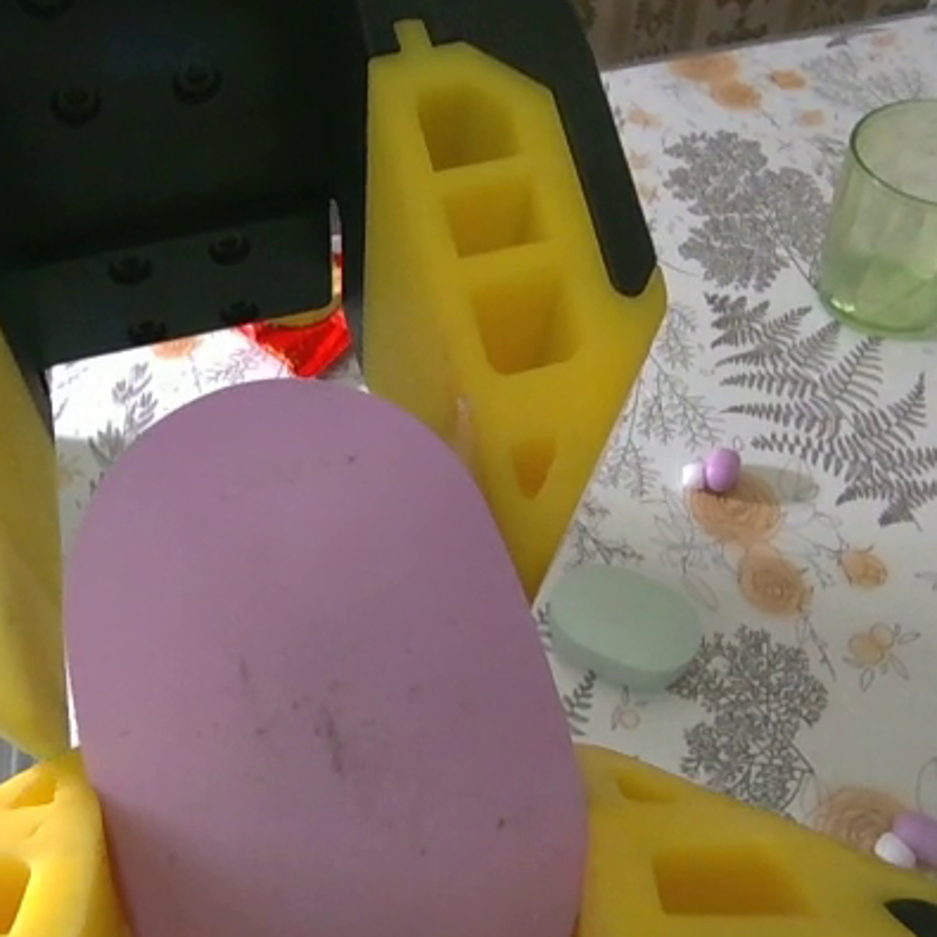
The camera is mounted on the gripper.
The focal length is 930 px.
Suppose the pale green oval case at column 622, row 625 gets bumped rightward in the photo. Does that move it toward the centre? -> no
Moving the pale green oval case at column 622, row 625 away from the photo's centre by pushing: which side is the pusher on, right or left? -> left
